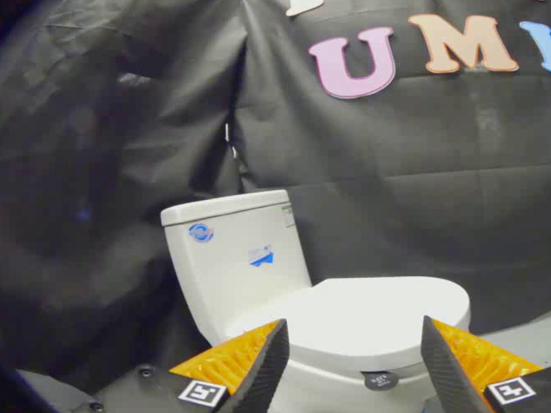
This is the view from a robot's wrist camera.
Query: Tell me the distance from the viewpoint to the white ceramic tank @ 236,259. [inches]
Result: 23.7
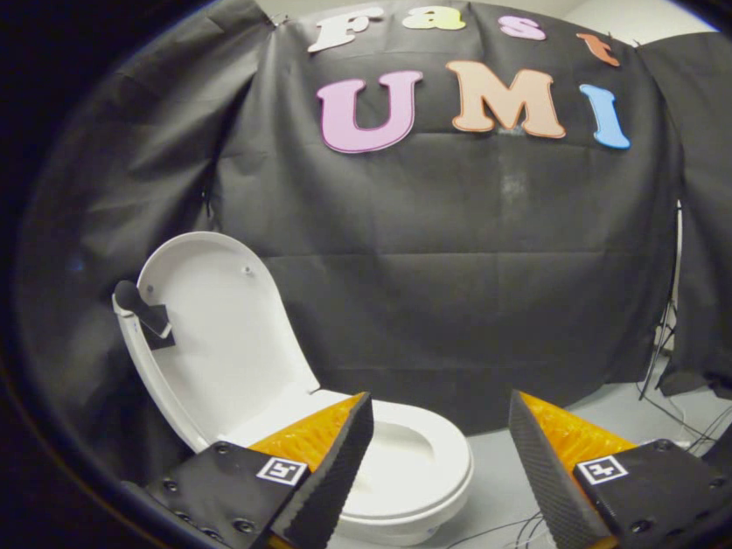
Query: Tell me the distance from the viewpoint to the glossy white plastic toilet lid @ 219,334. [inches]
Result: 19.9
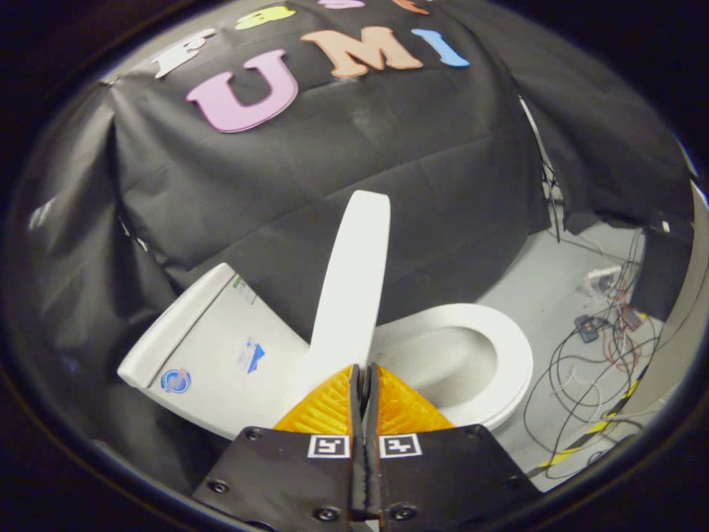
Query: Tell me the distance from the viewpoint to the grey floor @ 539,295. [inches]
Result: 30.6
